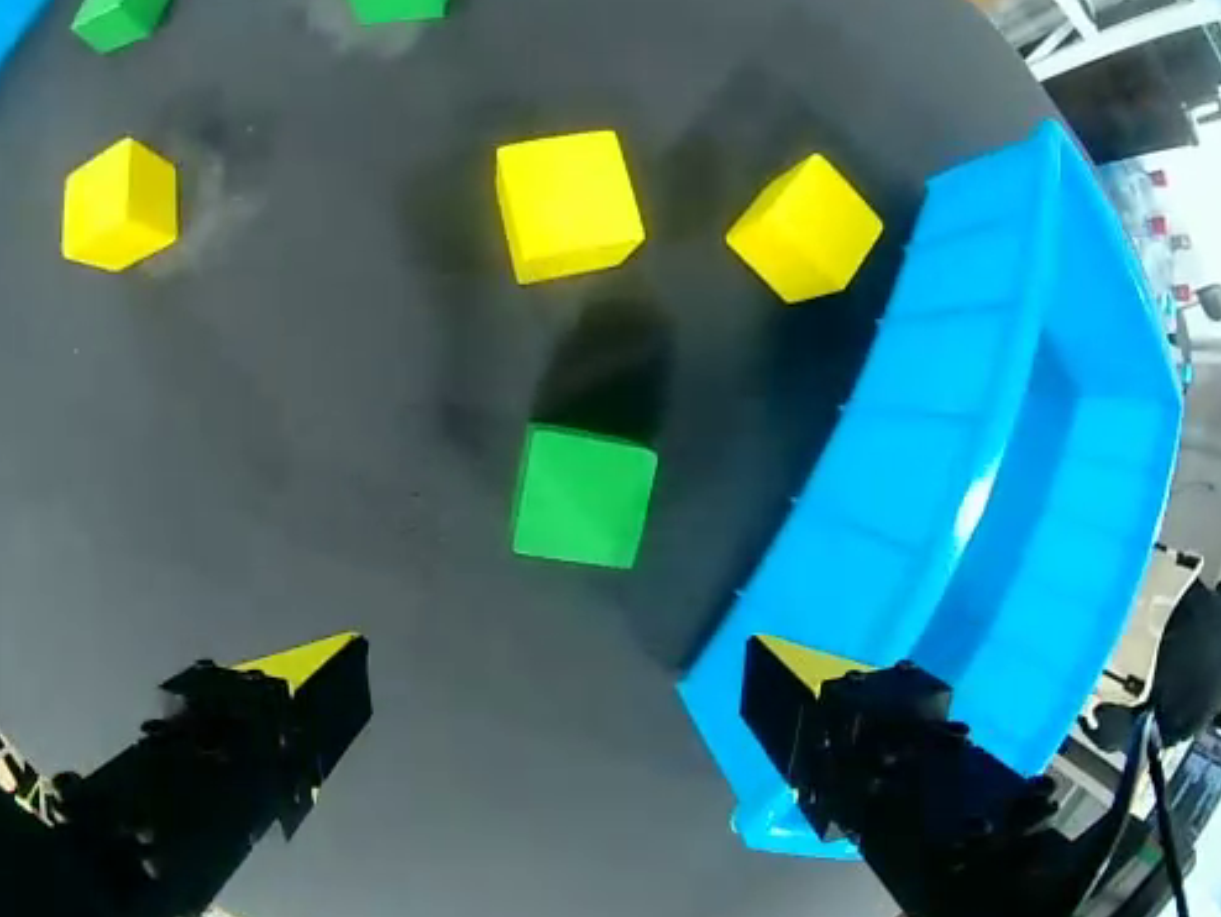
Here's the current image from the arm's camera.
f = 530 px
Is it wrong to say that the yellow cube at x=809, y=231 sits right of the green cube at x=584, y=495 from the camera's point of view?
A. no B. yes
A
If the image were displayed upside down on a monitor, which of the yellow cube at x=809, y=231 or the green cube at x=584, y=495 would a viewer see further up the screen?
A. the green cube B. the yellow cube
A
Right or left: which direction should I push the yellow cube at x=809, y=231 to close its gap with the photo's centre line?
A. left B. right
A
